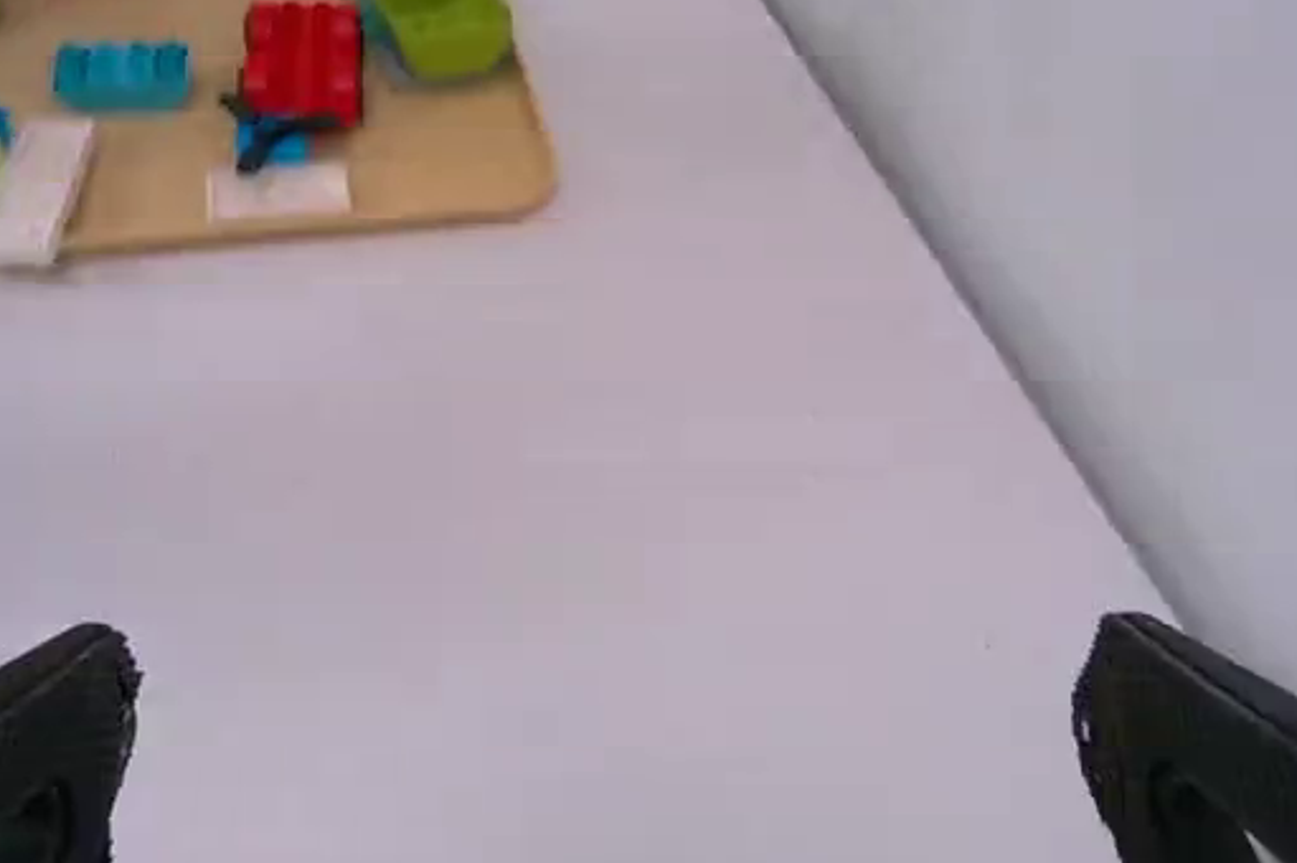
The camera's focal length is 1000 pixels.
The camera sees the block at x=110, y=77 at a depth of 494 millimetres.
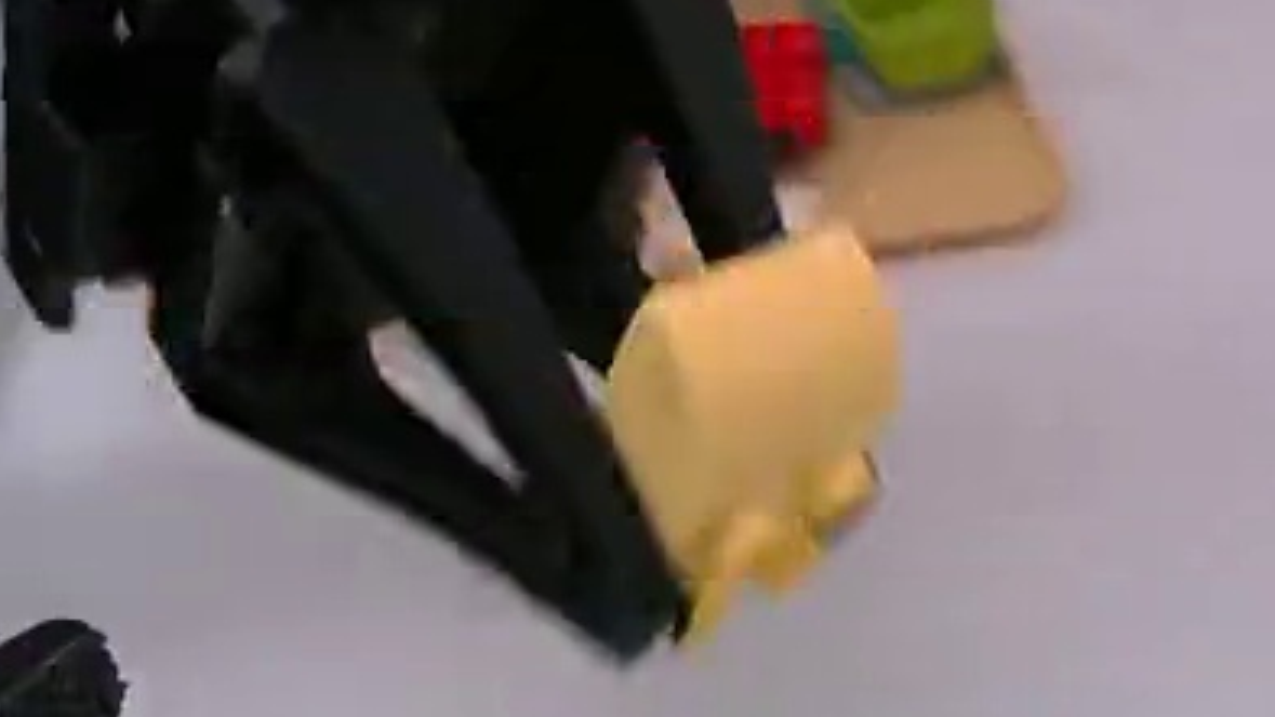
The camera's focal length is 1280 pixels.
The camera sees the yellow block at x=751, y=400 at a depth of 139 millimetres.
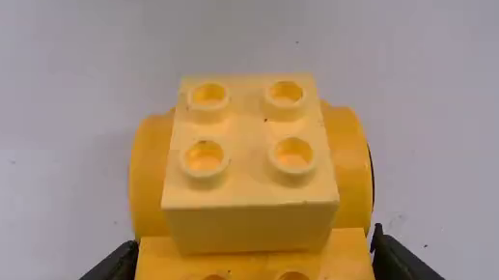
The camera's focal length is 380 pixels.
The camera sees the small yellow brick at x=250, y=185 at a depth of 68 millimetres.
